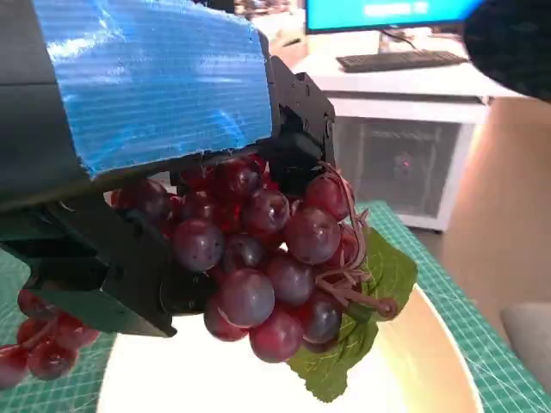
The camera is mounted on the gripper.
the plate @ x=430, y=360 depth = 24.0 cm.
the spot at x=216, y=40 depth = 6.6 cm.
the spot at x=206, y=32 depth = 6.5 cm.
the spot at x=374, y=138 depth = 122.2 cm.
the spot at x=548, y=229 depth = 129.0 cm.
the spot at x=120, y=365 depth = 21.4 cm.
